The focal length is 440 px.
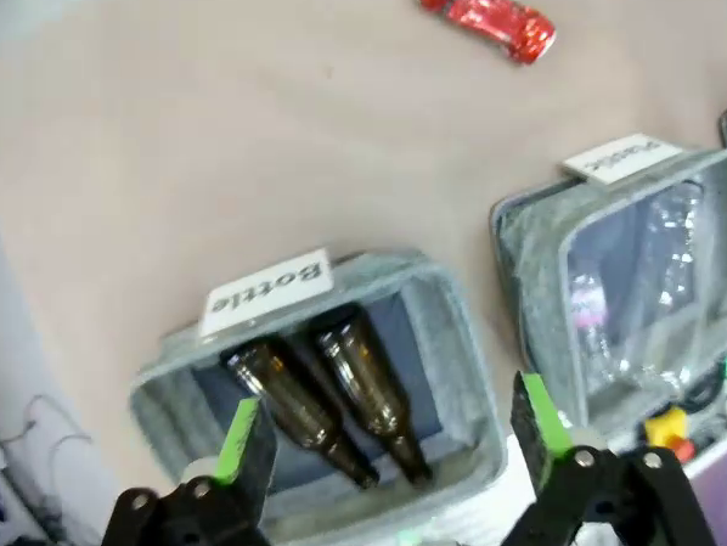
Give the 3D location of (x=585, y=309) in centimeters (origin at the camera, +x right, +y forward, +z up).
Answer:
(20.7, 37.7, -3.4)

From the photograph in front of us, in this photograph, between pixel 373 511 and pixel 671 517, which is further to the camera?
pixel 373 511

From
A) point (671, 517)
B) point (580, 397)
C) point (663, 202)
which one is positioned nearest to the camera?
point (671, 517)

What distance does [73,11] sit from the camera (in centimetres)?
31.7

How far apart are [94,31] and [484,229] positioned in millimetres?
430

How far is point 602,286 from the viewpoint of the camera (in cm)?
41.7

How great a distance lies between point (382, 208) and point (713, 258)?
403 millimetres

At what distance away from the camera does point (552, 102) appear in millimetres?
393

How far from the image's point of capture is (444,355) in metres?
0.407

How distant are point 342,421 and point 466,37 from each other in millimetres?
378

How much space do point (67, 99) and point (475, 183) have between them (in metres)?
0.403

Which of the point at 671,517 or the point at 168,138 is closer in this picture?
the point at 671,517

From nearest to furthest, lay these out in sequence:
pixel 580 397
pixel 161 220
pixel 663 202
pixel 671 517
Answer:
pixel 671 517, pixel 580 397, pixel 161 220, pixel 663 202

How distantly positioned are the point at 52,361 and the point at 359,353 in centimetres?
32.1

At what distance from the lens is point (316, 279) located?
339 millimetres

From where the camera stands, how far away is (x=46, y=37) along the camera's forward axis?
0.318m

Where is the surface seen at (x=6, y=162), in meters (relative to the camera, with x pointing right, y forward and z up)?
(-0.363, 0.334, 0.114)

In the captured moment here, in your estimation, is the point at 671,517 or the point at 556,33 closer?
the point at 671,517

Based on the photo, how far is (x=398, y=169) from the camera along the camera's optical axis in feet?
1.267

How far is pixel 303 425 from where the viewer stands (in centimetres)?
36.7

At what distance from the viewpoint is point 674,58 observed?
15.77 inches

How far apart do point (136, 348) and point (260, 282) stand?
14.8 centimetres

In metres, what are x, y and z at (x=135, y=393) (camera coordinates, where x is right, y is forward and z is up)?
(-0.184, 0.316, -0.096)
